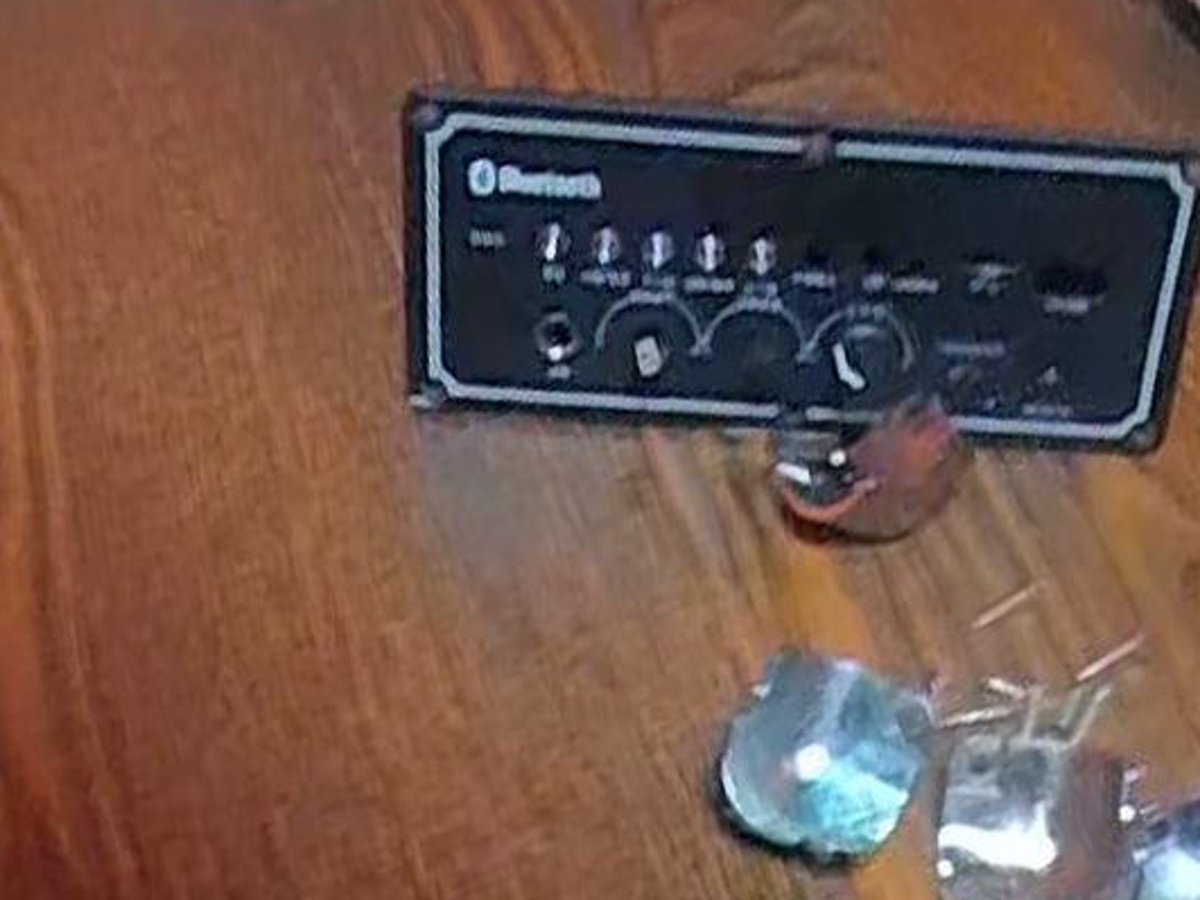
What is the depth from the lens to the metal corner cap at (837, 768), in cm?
28.7
